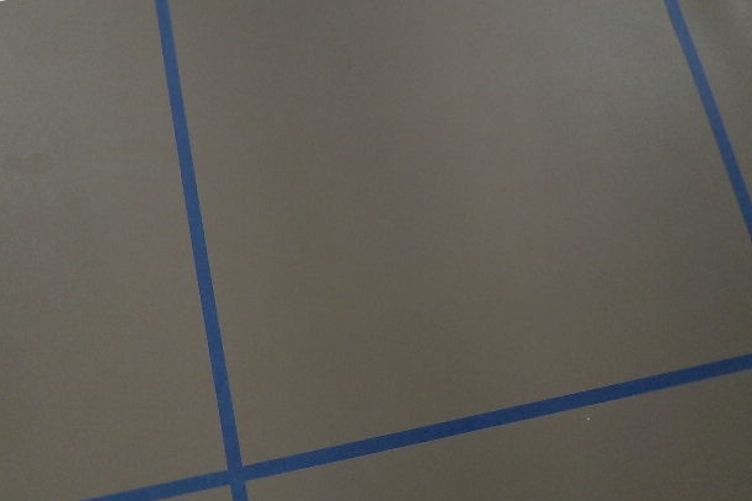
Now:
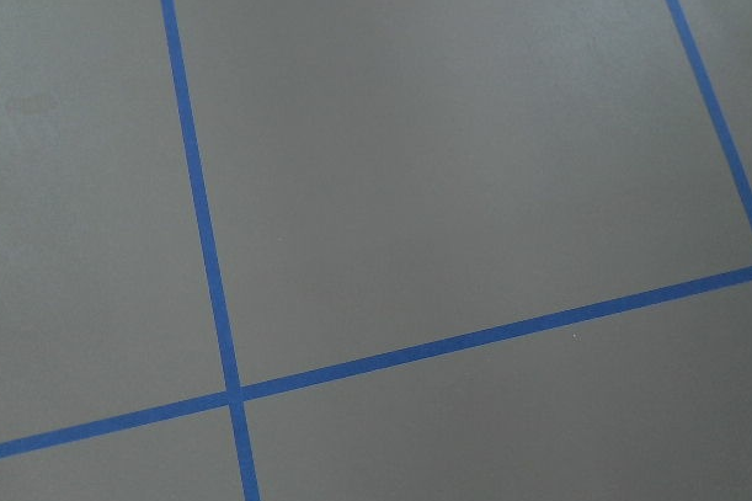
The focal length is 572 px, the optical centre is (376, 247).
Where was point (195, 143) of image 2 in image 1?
[197, 207]
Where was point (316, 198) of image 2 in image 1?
[323, 268]
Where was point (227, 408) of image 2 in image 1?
[228, 487]
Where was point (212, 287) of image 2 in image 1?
[214, 361]
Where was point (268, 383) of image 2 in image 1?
[271, 463]
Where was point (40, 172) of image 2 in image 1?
[38, 236]
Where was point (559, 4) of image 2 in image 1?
[578, 63]
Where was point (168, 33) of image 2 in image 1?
[170, 90]
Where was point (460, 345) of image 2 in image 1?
[470, 426]
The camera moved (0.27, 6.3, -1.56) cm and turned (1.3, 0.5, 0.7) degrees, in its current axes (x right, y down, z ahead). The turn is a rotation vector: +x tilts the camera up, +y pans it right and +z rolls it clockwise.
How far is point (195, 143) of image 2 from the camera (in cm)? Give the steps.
Match in image 1: (197, 207)
Lens distortion: small
Without the rotation = (197, 207) rotated by (-1.3, -0.5, -0.7) degrees = (191, 222)
Parallax in y = 222 - 143 = 79 px
Pixels from centre = 222 - 247 = -25 px
Depth = (focal length × move down - pixels from centre × move ahead) / parallax = (572 × 6.3 - (-25) × (-1.56)) / 79 = (3603.6 - 39) / 79 = 3564.6 / 79 = 45.1 cm
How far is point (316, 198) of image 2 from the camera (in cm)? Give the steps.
Match in image 1: (323, 268)
Lens distortion: small
Without the rotation = (323, 268) rotated by (-1.3, -0.5, -0.7) degrees = (318, 282)
Parallax in y = 282 - 198 = 84 px
Pixels from centre = 282 - 247 = 35 px
Depth = (focal length × move down - pixels from centre × move ahead) / parallax = (572 × 6.3 - 35 × (-1.56)) / 84 = (3603.6 - (-54.6)) / 84 = 3658.2 / 84 = 43.5 cm
